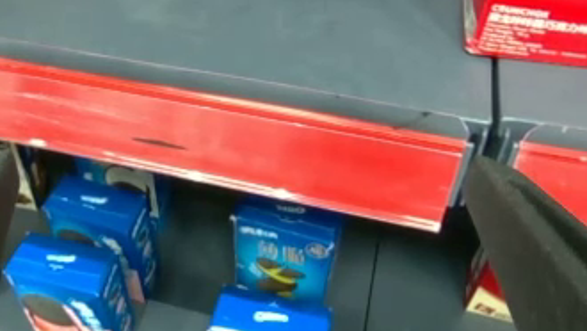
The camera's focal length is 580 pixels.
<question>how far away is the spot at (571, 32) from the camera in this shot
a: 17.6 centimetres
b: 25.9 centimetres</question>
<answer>b</answer>
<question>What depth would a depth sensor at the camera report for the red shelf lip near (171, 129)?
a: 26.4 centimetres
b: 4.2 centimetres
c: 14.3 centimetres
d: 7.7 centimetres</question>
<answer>a</answer>
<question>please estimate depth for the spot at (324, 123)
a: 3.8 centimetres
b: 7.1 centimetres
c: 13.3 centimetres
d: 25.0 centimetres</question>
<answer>d</answer>
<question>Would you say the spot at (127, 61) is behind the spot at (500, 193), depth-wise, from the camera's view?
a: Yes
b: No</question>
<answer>a</answer>
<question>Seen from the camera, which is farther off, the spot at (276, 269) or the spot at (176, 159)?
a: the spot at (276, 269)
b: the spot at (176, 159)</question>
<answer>a</answer>
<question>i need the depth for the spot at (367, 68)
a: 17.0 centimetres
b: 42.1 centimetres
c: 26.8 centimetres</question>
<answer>c</answer>
